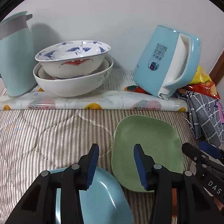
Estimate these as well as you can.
Pick the nearer of the green square plate at pixel (149, 148) and the surface at (68, 152).
A) the green square plate at pixel (149, 148) B) the surface at (68, 152)
-> B
Range to the light blue plate at pixel (104, 198)?
A) 7 centimetres B) 12 centimetres
-> B
What is the Euclidean distance between the raised patterned mat at pixel (90, 102) and the light blue plate at pixel (104, 198)?
A) 32 centimetres B) 107 centimetres C) 59 centimetres D) 18 centimetres
-> D
Depth check: is the blue kettle at pixel (168, 60) in front of the surface at (65, 39) from the camera's point of view?
A) No B) Yes
-> B
Which is at less depth: the raised patterned mat at pixel (90, 102) or the surface at (136, 199)?
A) the raised patterned mat at pixel (90, 102) B) the surface at (136, 199)
-> B
